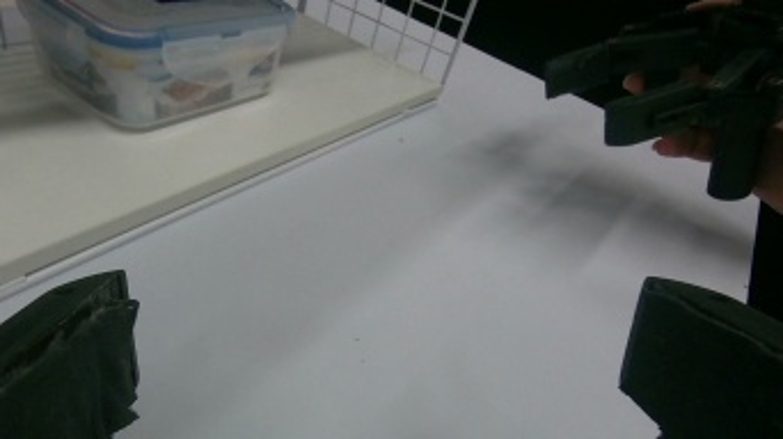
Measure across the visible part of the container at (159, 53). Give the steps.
Actual size ≈ 12.4 cm
Opposite edges: (42, 65), (278, 65)
Apparent size = 278 - 42 = 236 px
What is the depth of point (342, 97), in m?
0.34
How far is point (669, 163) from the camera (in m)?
0.44
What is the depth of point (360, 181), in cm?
29.3
